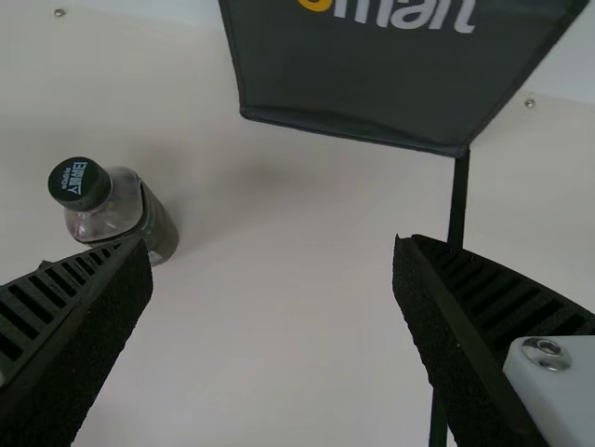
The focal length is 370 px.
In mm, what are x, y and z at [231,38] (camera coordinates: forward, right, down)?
(367, -68, -186)

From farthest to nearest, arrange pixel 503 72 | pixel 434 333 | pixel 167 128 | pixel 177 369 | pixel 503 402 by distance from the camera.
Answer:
pixel 167 128, pixel 177 369, pixel 503 72, pixel 434 333, pixel 503 402

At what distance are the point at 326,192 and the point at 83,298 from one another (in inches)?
14.85

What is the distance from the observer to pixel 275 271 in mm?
412

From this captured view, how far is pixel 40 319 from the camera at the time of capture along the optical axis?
2.96 inches

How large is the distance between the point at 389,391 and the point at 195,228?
0.276 meters

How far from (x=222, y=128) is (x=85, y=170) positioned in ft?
0.745

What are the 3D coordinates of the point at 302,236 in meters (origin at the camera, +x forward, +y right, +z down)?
(0.427, 0.005, 0.015)

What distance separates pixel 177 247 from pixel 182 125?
16.5 cm

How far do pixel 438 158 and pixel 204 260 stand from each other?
0.316 meters

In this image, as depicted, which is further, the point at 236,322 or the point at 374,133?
the point at 374,133

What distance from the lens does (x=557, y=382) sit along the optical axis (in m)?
0.057

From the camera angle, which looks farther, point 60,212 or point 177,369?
point 60,212

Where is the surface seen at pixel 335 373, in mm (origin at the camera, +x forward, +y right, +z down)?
(376, 38, 156)

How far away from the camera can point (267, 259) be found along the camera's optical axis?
1.366ft

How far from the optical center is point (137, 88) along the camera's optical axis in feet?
1.620

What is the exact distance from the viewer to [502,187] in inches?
17.88

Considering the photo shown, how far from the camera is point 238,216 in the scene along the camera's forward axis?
0.434 metres

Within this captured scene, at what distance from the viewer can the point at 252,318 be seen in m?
0.394

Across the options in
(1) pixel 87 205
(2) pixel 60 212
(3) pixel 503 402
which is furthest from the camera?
(2) pixel 60 212

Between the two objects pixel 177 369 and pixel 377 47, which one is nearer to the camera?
pixel 377 47

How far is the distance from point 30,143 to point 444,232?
530 mm

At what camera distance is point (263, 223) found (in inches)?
16.97
